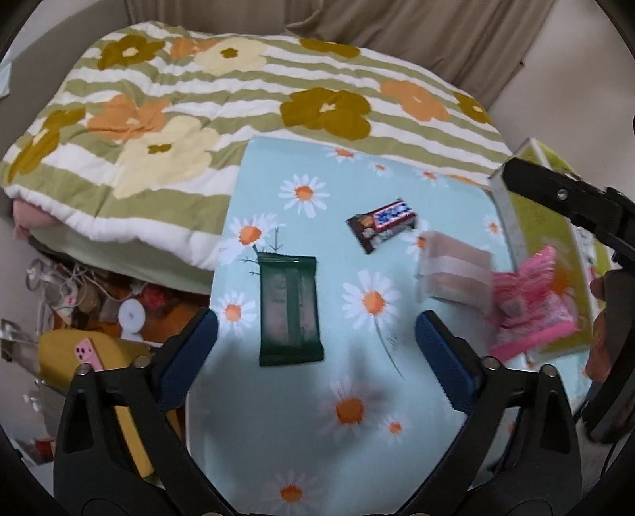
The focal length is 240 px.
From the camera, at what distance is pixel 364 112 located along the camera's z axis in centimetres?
65.6

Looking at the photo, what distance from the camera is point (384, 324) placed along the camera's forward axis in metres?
0.22

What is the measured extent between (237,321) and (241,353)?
1.10 inches

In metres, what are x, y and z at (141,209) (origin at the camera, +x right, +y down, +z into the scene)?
(-0.317, -0.060, 0.353)

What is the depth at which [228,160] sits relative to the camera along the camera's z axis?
44.8cm

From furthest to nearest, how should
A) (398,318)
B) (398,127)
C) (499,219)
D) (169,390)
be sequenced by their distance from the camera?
(398,127) → (499,219) → (398,318) → (169,390)

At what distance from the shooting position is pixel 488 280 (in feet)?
0.72

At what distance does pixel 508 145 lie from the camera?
3.108ft

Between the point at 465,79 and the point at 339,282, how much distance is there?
153.9 cm

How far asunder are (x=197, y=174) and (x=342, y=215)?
1.085ft

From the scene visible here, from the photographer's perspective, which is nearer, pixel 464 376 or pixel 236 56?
pixel 464 376

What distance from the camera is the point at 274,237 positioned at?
231 millimetres

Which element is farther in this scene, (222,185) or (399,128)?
(399,128)

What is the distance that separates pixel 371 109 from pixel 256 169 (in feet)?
1.90

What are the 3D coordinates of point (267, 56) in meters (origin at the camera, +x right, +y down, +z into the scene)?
(-0.190, -0.695, 0.705)

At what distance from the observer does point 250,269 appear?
0.21 metres

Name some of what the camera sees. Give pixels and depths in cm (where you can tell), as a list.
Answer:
- brown chocolate bar (383, 225): 24.2 cm
- dark green packet (289, 310): 20.1 cm
- yellow-green box (543, 245)
- bright pink pack (531, 310)
- daisy-print table (357, 397): 18.3 cm
- pale pink wafer pack (453, 272): 21.6 cm

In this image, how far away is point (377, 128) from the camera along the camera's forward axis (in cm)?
63.3
